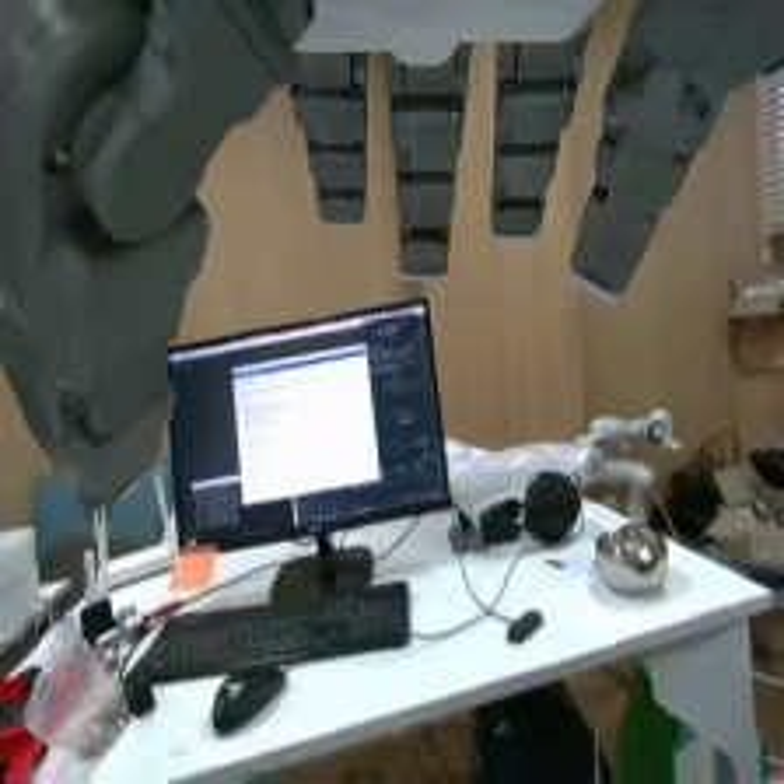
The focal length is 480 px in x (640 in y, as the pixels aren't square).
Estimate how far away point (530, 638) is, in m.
0.688
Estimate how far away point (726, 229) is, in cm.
295.2
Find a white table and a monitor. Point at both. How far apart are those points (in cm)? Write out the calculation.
White table: pixel (575, 614), depth ≈ 72.4 cm
Monitor: pixel (313, 425), depth ≈ 96.4 cm
Difference across the image ≈ 48.4 cm
Depth difference = 96.4 - 72.4 = 24.0 cm
Distance = √(difference across the image² + depth difference²) = √(48.4² + 24.0²) = 54.0 cm
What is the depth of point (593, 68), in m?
2.695
